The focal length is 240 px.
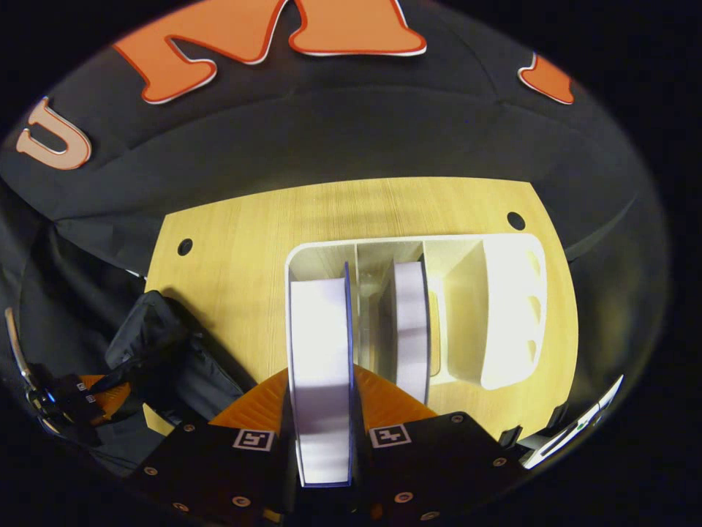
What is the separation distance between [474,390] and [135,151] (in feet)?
2.796

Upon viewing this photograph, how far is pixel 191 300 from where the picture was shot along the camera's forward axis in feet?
1.546

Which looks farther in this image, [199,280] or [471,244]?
[199,280]

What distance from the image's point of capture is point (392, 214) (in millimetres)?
506

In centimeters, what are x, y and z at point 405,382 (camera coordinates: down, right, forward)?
(11.8, 5.3, 18.3)

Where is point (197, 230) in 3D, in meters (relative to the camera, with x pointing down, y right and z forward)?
(-0.107, -0.417, 0.548)

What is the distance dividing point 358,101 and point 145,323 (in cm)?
61.2

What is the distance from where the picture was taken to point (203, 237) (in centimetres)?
53.8

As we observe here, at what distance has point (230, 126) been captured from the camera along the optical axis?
29.6 centimetres

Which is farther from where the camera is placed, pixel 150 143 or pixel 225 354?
pixel 225 354

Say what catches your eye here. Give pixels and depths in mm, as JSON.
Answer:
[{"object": "shelf", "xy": [505, 308], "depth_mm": 274}, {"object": "book", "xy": [319, 344], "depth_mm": 131}, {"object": "bag", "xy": [166, 351], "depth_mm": 339}]

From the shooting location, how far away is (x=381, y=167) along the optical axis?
0.482 metres

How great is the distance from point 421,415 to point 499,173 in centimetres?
61.5

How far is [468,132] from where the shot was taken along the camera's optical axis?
33.3 centimetres

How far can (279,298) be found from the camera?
0.459 meters

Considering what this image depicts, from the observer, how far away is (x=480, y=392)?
35.0cm

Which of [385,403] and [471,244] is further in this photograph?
[471,244]

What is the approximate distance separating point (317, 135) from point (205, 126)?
0.199m
